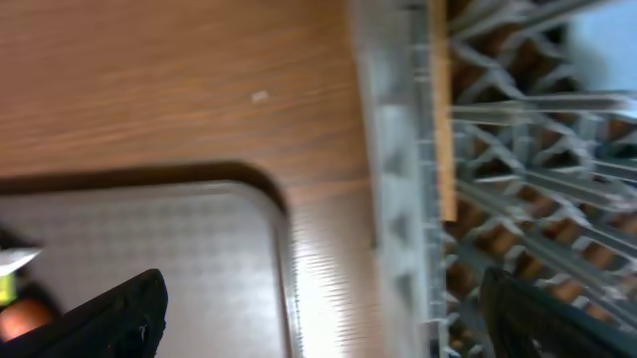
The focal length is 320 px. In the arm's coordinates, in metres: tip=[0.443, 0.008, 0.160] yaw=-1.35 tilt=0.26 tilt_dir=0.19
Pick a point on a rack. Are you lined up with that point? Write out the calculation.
Rack: pixel (418, 149)
Spot straight below the gripper: (314, 185)
Error right in the image ~ 0.049 m
Error up in the image ~ 0.038 m
Image right, in the arm's axes = (cos(yaw), sin(yaw)) = (cos(-1.35), sin(-1.35)) = (0.219, -0.976)
Image up, in the arm's axes = (-sin(yaw), cos(yaw)) = (0.976, 0.219)
Move = error right * image right + error up * image up = 0.049 * (0.219, -0.976) + 0.038 * (0.976, 0.219) = (0.048, -0.040) m
Goal = tip + move = (0.443, 0.008) + (0.048, -0.040) = (0.491, -0.032) m
Distance to move = sqrt(0.048**2 + (-0.040)**2) = 0.062 m
Lined up (within 0.02 m)? 0.062 >= 0.02, so no
